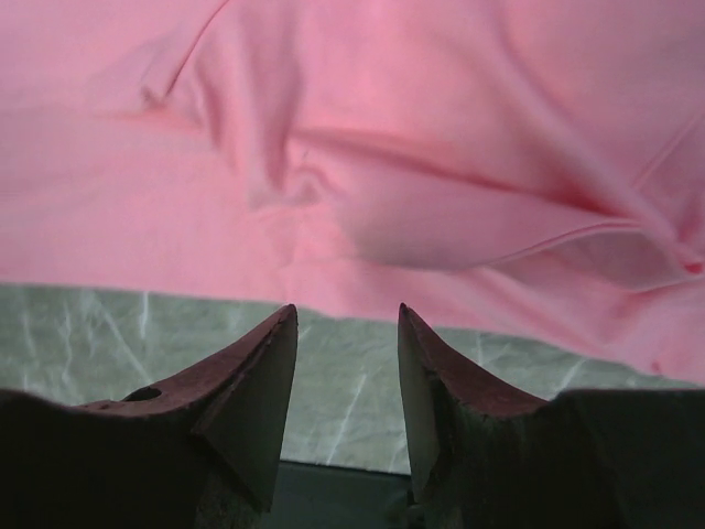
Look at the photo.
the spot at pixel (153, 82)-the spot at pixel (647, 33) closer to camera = spot at pixel (647, 33)
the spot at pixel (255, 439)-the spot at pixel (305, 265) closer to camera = spot at pixel (255, 439)
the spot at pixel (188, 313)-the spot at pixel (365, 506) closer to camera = spot at pixel (188, 313)
